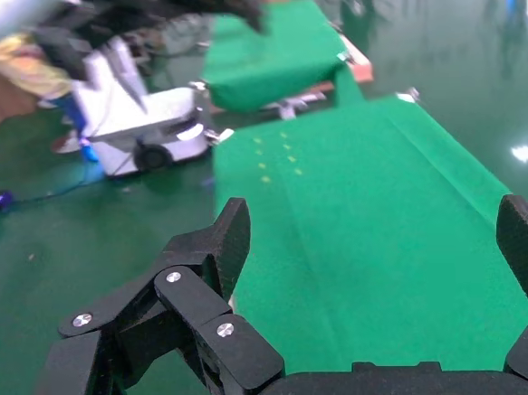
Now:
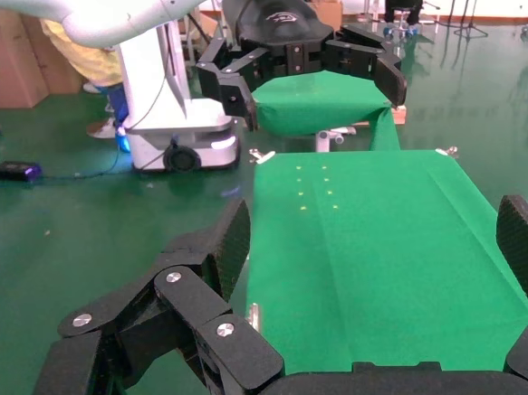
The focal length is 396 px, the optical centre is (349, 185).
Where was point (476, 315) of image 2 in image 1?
[453, 255]
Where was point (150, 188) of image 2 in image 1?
[128, 192]
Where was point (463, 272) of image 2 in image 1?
[436, 214]
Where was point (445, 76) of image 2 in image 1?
[408, 22]
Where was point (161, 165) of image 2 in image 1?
[133, 168]
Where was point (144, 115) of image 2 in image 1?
[102, 119]
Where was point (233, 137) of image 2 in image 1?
[199, 125]
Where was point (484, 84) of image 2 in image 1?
[449, 23]
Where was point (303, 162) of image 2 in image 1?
[262, 134]
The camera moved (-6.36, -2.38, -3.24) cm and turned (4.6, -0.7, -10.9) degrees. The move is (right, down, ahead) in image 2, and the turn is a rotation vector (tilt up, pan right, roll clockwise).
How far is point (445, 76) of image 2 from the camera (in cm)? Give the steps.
Match in image 1: (408, 22)
Lens distortion: small
Corrected for the turn = (408, 22) rotated by (-4.6, 0.7, 10.9) degrees = (437, 72)
Parallax in x = 437 − 445 = -8 px, too small to triangulate
Estimated depth ≈ 305.7 cm
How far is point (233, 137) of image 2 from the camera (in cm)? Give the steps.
Match in image 1: (199, 125)
Lens distortion: small
Corrected for the turn = (199, 125) rotated by (-4.6, 0.7, 10.9) degrees = (217, 131)
Parallax in x = 217 − 233 = -16 px
Pixels from centre = 217 − 349 = -132 px
Depth = (focal length × move right − pixels from centre × move ahead) ÷ parallax = (396 × (-6.36) − (-132) × (-3.24)) ÷ (-16) = (-2518.56 − 427.68) ÷ (-16) = -2946.24 ÷ (-16) = 184.1 cm
